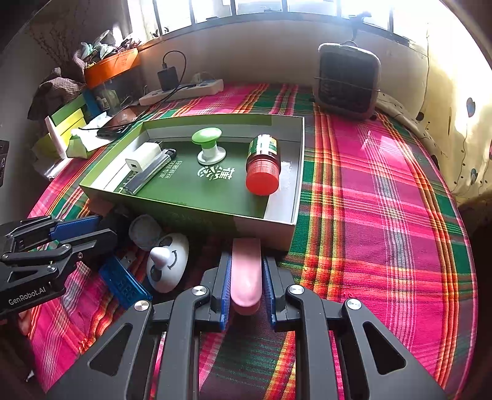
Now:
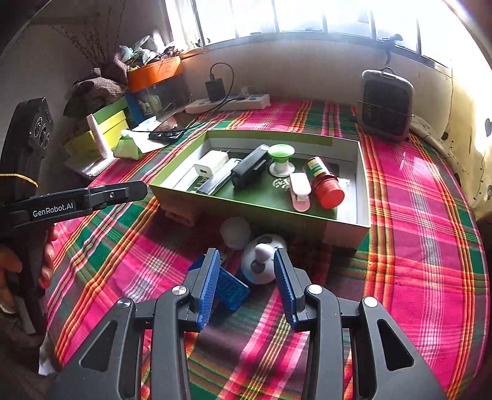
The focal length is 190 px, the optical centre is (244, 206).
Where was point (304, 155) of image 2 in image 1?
[244, 138]
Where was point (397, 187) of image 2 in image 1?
[355, 169]
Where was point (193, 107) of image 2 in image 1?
[146, 99]
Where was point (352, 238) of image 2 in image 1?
[276, 237]
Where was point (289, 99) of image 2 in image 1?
[245, 82]
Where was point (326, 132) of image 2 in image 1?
[275, 112]
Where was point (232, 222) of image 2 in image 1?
[140, 221]
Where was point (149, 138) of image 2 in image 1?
[97, 135]
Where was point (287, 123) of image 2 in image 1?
[234, 106]
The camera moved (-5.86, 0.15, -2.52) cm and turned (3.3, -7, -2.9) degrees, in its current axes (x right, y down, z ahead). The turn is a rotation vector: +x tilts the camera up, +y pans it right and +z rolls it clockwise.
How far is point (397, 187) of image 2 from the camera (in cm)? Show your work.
In image 1: (355, 169)
Lens distortion: too large to triangulate
Estimated depth: about 19.5 cm
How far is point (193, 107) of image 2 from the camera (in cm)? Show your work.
In image 1: (146, 99)
Lens distortion: too large to triangulate
Estimated depth: about 50.7 cm
